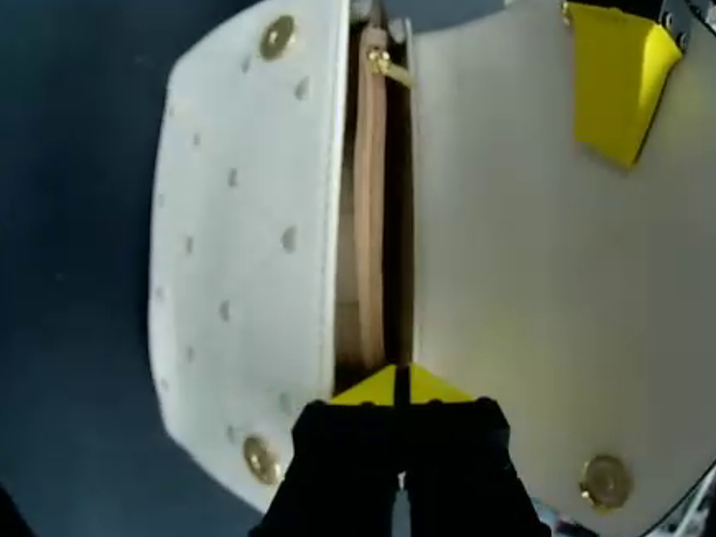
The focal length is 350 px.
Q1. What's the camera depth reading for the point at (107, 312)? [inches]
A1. 6.4 inches

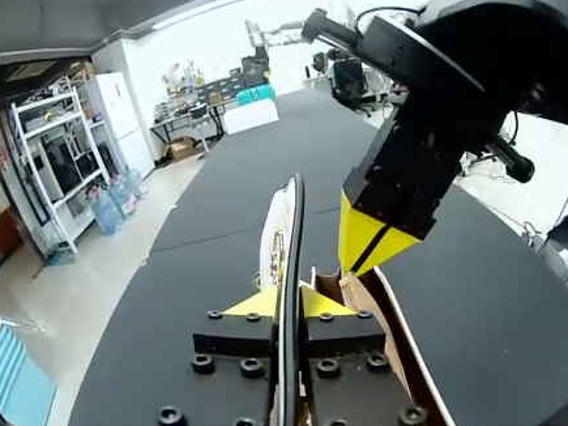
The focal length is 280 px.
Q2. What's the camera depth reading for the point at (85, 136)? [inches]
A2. 125.0 inches

